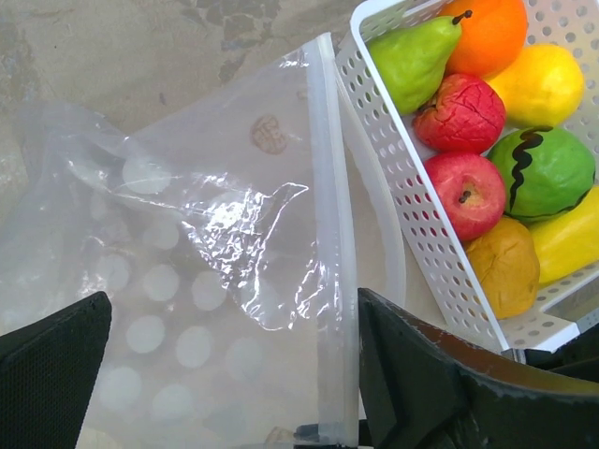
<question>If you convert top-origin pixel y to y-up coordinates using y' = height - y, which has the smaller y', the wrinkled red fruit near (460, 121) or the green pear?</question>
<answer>the wrinkled red fruit</answer>
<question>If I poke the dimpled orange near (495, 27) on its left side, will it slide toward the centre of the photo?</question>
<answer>no</answer>
